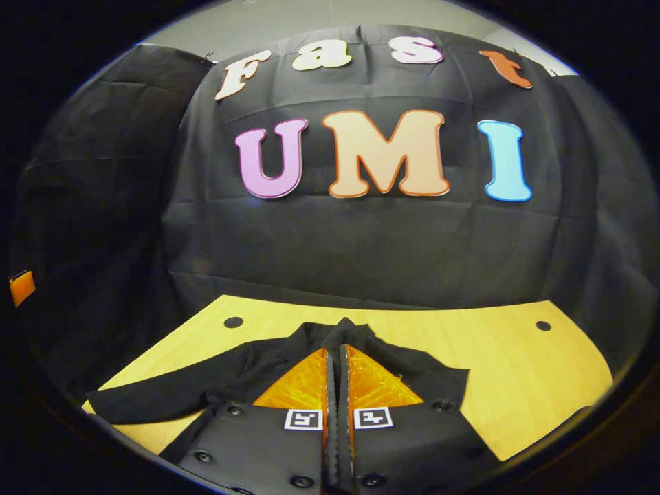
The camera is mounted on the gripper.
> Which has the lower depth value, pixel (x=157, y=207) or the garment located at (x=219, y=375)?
The garment located at (x=219, y=375)
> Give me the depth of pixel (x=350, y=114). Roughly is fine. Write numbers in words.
Sixty centimetres
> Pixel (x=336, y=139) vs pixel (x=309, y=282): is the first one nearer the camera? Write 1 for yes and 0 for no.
1
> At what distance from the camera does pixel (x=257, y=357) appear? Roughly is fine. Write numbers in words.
Thirty-eight centimetres
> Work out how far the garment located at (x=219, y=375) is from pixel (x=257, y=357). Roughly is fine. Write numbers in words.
Nine centimetres
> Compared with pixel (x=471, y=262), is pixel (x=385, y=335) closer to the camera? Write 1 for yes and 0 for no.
1
